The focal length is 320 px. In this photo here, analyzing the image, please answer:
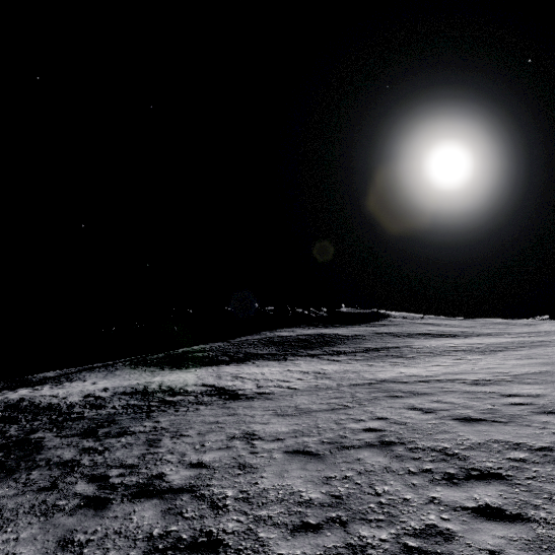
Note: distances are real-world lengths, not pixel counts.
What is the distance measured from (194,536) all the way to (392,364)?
69.2 ft

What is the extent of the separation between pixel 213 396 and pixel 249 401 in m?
3.89

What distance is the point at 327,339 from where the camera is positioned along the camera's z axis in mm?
46238

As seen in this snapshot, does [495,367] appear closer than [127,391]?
Yes

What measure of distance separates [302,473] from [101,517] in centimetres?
354

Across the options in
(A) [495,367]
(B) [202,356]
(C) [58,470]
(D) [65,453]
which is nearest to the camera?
(C) [58,470]

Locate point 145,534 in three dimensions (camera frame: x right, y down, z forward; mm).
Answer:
(-1935, 3820, 4888)

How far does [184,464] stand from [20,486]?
434 centimetres

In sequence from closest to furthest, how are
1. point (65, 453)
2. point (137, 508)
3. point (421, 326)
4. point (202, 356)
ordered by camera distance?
point (137, 508)
point (65, 453)
point (202, 356)
point (421, 326)

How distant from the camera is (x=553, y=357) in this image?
16.6 m

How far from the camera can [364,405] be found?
10721mm

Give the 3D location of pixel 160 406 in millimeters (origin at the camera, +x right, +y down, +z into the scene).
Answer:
(-6005, 6785, 17101)

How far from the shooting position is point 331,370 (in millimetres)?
23243

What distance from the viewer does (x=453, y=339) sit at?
129ft

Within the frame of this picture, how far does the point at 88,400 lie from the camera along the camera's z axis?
21453mm

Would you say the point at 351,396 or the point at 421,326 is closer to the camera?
the point at 351,396

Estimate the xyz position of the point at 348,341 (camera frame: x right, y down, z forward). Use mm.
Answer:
(9614, 8847, 43237)

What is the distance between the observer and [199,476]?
22.2 ft

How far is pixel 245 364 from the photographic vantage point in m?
32.9

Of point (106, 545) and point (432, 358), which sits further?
point (432, 358)

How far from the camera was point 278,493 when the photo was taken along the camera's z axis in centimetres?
532

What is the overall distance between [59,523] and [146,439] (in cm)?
499

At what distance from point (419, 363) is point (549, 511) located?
778 inches
